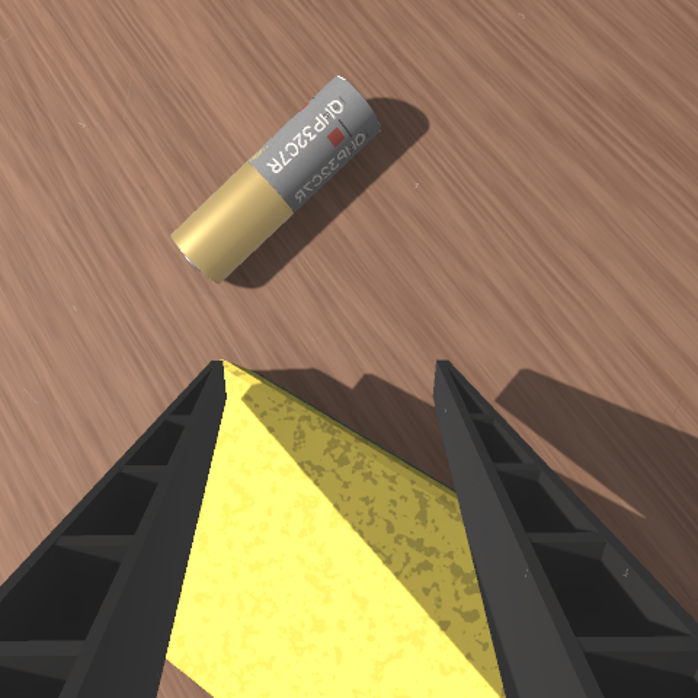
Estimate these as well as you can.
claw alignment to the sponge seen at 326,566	Left 0.1 centimetres, down 3.8 centimetres
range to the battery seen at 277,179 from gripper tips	6.3 centimetres
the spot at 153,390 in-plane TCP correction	Left 5.8 centimetres, down 2.4 centimetres
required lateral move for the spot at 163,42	Left
